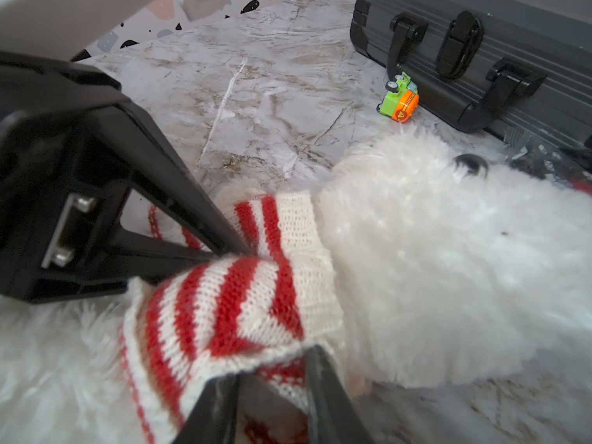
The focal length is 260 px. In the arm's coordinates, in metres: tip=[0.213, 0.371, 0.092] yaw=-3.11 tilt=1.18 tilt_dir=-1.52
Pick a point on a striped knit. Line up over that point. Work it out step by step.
Striped knit: pixel (235, 317)
Where the gripper would land: (269, 357)
Gap right in the image ≈ -0.009 m
Gap up in the image ≈ 0.004 m
Image right, in the arm's axes = (cos(yaw), sin(yaw)) = (cos(-3.11), sin(-3.11)) = (-1.000, -0.032)
Image up, in the arm's axes = (-sin(yaw), cos(yaw)) = (0.032, -1.000)
Move = gap right · image right + gap up · image up = -0.009 · (-1.000, -0.032) + 0.004 · (0.032, -1.000) = (0.009, -0.004) m
Target = tip + move = (0.213, 0.371) + (0.009, -0.004) = (0.222, 0.367) m
Length of the move = √(0.009² + (-0.004)²) = 0.010 m
Already lined up (within 0.02 m)? 0.010 < 0.02, so yes
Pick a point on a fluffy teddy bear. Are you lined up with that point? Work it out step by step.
Fluffy teddy bear: pixel (462, 270)
Where the gripper would land: (269, 357)
Gap right in the image ≈ 0.079 m
Gap up in the image ≈ 0.027 m
Image right, in the arm's axes = (cos(yaw), sin(yaw)) = (cos(-3.11), sin(-3.11)) = (-1.000, -0.032)
Image up, in the arm's axes = (-sin(yaw), cos(yaw)) = (0.032, -1.000)
Move = gap right · image right + gap up · image up = 0.079 · (-1.000, -0.032) + 0.027 · (0.032, -1.000) = (-0.078, -0.030) m
Target = tip + move = (0.213, 0.371) + (-0.078, -0.030) = (0.135, 0.341) m
Length of the move = √((-0.078)² + (-0.030)²) = 0.084 m
Lined up (within 0.02 m)? 0.084 ≥ 0.02, so no
